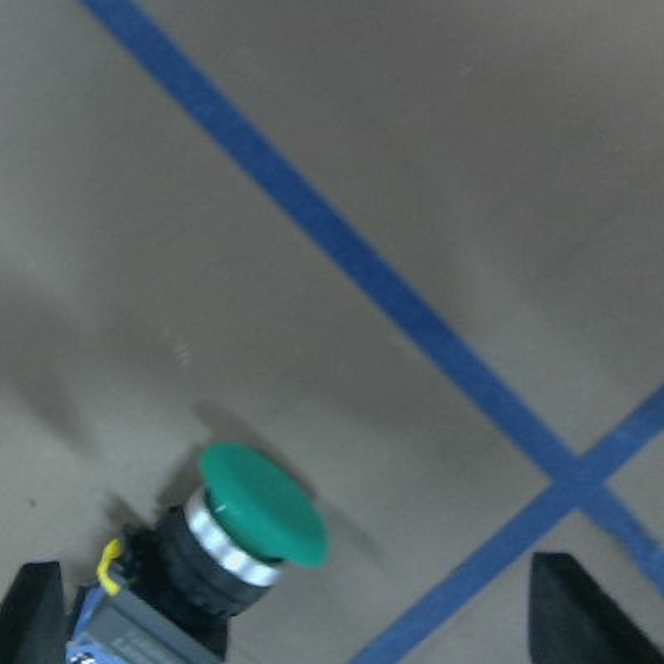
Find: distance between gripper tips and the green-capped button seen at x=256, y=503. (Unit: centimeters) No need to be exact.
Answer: Distance is 3 centimeters.
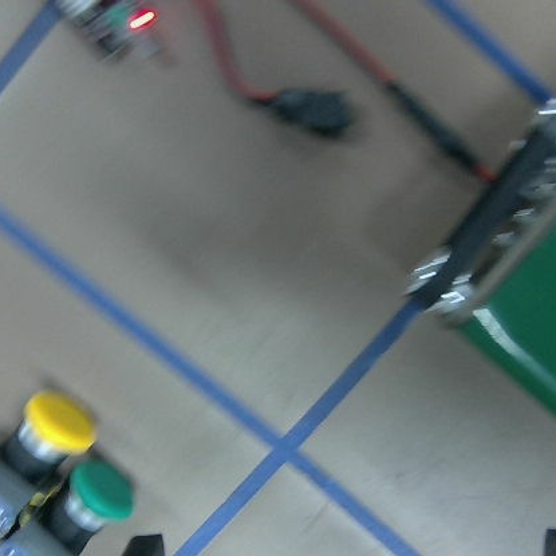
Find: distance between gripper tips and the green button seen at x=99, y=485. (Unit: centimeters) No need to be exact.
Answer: Distance is 21 centimeters.
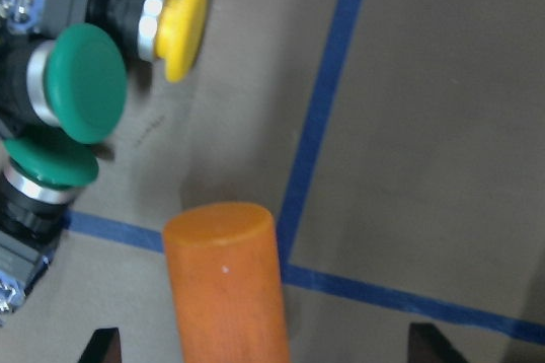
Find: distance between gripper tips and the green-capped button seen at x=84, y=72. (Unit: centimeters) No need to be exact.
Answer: Distance is 11 centimeters.
